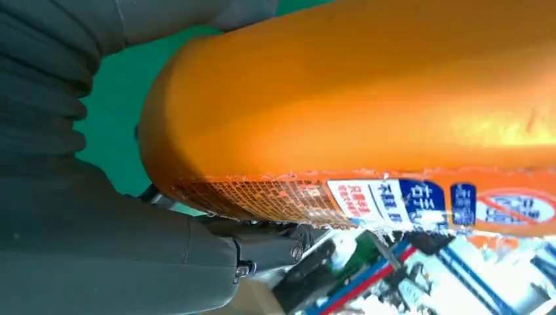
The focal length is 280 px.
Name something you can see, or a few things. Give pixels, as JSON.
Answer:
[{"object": "bottle", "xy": [367, 98]}]

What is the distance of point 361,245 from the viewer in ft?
7.72
